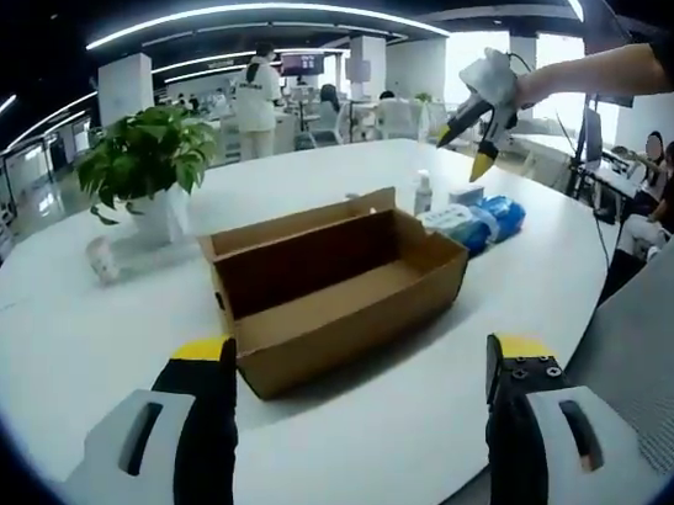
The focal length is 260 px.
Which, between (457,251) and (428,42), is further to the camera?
(428,42)

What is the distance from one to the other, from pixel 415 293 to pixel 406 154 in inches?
35.88

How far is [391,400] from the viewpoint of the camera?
0.789 ft

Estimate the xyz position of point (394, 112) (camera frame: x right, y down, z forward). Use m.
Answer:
(0.712, -1.746, 2.877)

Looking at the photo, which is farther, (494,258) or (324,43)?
(324,43)

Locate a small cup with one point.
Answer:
[101, 261]

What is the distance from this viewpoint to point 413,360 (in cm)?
28.0

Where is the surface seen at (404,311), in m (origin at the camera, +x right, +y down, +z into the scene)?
(0.073, 0.065, 0.275)

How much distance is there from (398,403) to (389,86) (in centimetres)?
761.1

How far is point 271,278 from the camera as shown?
1.147ft

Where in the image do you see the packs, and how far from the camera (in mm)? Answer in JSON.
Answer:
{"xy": [481, 219], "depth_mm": 425}

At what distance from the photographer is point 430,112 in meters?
3.062

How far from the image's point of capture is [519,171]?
3.168 m

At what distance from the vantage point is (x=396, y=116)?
9.503 ft

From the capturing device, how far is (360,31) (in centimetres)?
468.6

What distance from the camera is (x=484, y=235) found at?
429 mm

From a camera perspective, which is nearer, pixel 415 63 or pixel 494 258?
pixel 494 258

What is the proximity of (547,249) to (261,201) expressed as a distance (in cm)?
70.7

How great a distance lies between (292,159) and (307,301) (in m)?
0.788
